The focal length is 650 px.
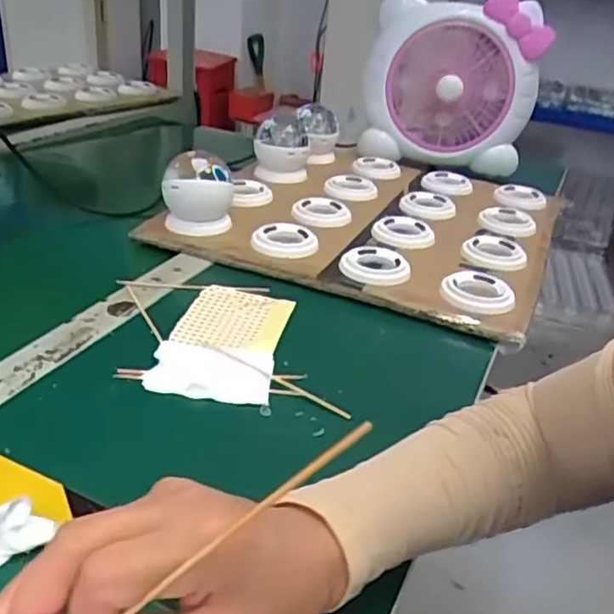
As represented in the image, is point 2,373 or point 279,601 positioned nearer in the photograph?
point 279,601

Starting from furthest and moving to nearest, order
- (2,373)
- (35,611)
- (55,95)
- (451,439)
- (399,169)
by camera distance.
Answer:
(55,95), (399,169), (2,373), (451,439), (35,611)

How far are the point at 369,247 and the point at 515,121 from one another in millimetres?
478

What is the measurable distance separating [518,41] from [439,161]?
21.1cm

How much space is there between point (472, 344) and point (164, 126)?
1.097 metres

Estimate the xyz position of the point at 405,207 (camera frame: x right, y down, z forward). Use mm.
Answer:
(132, -133, 871)

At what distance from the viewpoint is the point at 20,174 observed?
1040 millimetres

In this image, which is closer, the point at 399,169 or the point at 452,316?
the point at 452,316

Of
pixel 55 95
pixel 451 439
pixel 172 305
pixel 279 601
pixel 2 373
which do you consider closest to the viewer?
pixel 279 601

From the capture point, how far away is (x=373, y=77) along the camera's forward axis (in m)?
1.142

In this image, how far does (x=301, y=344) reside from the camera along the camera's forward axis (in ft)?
1.851

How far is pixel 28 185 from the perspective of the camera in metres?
1.046

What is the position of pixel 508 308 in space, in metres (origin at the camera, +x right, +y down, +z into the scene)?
(0.195, 0.002, 0.627)

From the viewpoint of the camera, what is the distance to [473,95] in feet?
3.528

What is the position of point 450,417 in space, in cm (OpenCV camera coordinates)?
(8.5, 6.5, 38.5)

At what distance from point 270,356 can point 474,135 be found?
2.381 feet

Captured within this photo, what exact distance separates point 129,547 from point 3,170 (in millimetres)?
951

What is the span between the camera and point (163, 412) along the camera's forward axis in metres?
0.480

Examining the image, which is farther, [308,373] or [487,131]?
[487,131]

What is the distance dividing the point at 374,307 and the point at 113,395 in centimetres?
26.5

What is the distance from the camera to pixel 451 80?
1024mm

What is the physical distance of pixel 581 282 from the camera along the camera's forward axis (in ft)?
9.002

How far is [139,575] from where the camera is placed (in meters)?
0.213
